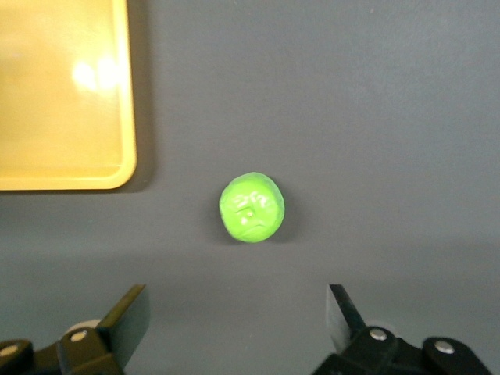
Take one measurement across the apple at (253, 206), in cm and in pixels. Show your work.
Actual span ≈ 7.0 cm
Endpoints: (222, 220), (282, 195)
Span in pixels = √((282 − 222)² + (220 − 195)²) = 65 px
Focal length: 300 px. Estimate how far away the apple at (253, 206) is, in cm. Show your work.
Distance = focal length × actual span / span in pixels = 300 × 7.0 / 65 = 32.3 cm
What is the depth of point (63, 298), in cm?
40.1
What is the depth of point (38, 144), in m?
0.372
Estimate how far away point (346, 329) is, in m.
0.115
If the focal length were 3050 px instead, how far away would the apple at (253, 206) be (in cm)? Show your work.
Distance = focal length × actual span / span in pixels = 3050 × 7.0 / 65 = 328.5 cm
